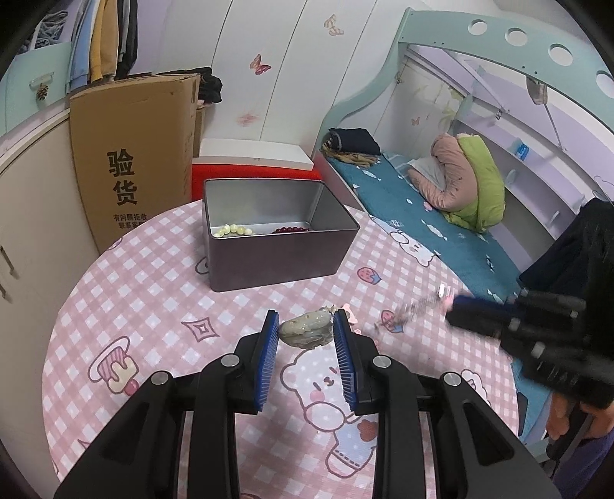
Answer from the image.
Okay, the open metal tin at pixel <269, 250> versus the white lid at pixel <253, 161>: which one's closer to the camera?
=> open metal tin
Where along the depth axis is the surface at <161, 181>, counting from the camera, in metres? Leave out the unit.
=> 0.695
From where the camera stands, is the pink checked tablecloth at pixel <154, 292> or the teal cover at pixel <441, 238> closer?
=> pink checked tablecloth
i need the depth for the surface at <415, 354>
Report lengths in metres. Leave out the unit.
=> 0.226
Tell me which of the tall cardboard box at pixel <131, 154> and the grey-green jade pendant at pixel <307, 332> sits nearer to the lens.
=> grey-green jade pendant
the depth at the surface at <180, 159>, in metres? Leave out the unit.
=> 0.675
